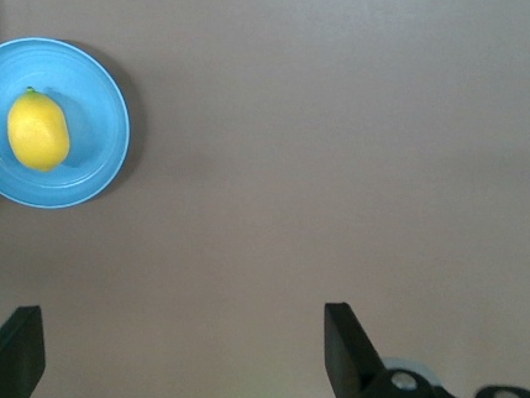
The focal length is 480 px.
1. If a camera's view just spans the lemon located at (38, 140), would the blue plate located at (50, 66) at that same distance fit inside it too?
No
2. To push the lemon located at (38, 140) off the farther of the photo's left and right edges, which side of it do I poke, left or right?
Left
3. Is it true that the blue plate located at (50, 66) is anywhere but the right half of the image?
Yes
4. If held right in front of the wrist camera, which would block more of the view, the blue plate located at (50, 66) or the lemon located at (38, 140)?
The blue plate
